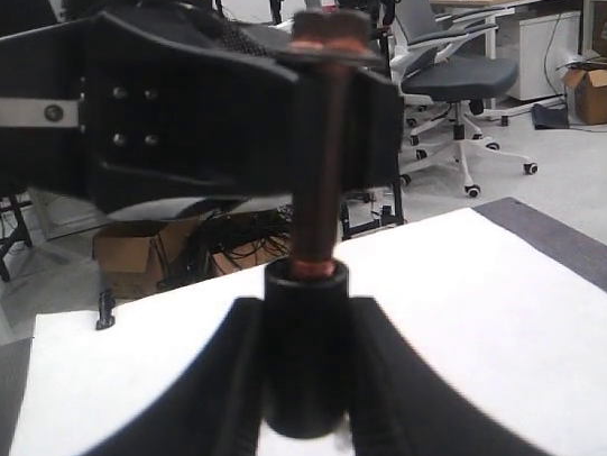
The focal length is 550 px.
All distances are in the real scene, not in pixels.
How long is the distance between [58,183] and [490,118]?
3.459 meters

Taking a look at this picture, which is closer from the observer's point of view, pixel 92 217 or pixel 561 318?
pixel 561 318

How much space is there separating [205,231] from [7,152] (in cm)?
211.8

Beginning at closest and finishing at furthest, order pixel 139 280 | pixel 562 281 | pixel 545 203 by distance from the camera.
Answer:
pixel 562 281 → pixel 139 280 → pixel 545 203

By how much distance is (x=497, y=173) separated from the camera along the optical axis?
2682 millimetres

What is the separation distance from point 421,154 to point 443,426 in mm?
2979

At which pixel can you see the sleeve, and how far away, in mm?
[304,347], 107 mm

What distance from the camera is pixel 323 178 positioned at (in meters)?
0.101

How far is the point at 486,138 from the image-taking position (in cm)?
291.5

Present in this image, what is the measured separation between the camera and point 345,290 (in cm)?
10.8

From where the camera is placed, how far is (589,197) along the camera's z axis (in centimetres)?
231.0

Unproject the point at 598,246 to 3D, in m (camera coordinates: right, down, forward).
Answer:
(0.356, 0.022, 0.670)

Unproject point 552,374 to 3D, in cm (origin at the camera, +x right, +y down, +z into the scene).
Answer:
(21.9, 12.8, 49.7)

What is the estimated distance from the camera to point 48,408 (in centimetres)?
56.1

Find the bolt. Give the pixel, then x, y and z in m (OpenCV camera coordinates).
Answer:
[321, 144], at (0.003, -0.015, 0.099)

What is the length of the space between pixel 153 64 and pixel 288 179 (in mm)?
54

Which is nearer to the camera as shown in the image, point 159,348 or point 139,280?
point 159,348

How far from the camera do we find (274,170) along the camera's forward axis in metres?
0.109

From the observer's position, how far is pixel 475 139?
114.15 inches
